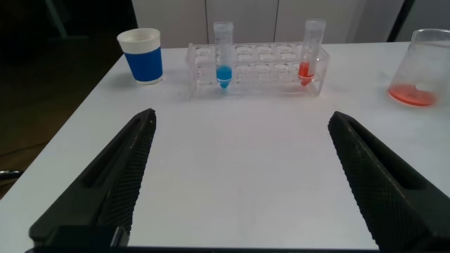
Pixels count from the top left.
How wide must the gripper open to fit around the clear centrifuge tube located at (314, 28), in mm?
27 mm

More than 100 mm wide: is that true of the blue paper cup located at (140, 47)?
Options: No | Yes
No

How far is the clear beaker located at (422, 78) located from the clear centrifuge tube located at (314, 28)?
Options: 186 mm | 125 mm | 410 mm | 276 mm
186 mm

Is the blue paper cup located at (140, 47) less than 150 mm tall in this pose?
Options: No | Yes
Yes

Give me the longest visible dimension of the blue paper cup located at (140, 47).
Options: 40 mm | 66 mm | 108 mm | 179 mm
108 mm

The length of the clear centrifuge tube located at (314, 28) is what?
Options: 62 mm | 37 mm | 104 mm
104 mm

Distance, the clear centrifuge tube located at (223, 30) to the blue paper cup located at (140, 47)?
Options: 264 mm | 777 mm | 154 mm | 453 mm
154 mm

